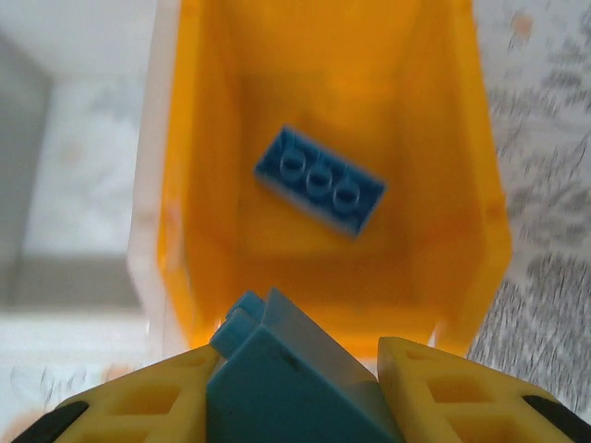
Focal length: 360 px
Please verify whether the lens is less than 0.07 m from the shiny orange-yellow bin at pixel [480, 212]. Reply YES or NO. NO.
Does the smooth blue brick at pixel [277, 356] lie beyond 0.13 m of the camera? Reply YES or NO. NO.
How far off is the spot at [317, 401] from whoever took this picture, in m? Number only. 0.068
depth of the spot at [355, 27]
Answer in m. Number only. 0.191
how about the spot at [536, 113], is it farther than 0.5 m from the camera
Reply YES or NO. NO.
